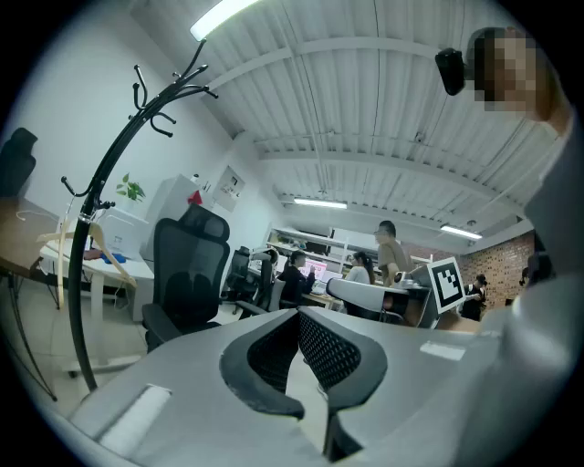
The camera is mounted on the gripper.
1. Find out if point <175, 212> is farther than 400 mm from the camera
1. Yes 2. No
1.
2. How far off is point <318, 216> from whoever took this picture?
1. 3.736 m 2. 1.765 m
1.
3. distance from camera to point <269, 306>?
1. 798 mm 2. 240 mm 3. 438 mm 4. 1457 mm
4.
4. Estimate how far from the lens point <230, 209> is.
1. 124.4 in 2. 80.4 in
2.
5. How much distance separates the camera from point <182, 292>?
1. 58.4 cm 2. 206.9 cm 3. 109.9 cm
1.
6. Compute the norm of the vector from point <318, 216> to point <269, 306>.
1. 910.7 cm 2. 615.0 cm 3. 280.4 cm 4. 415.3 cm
3.
